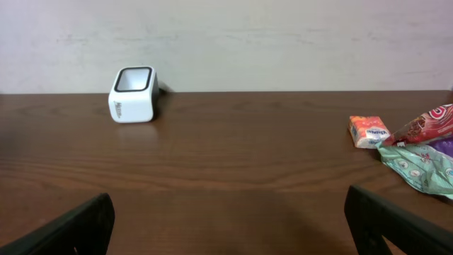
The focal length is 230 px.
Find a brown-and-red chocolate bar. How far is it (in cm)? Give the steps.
Location: (432, 126)
Edges: (415, 119), (424, 140)
Apparent size = √((424 − 415)² + (140 − 119)²) = 23 px
True size ≈ 3.1 cm
Distance from the camera = focal length × true size / apparent size = 230 × 3.1 / 23 = 31.0 cm
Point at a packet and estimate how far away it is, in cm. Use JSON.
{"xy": [415, 151], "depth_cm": 32.4}
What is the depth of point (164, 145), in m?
0.42
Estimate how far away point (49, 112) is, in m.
0.54
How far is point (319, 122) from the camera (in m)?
0.47
